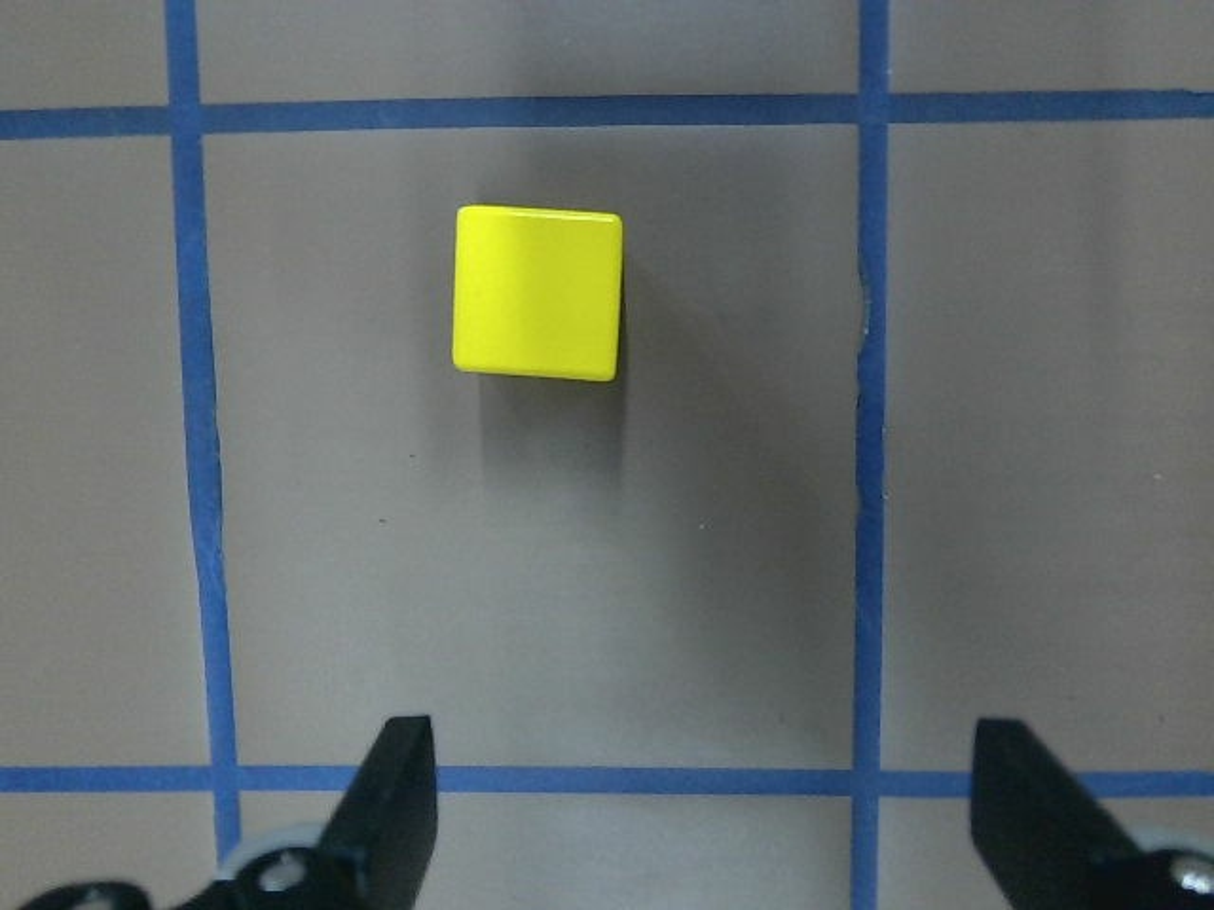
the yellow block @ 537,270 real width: 1.9 inches
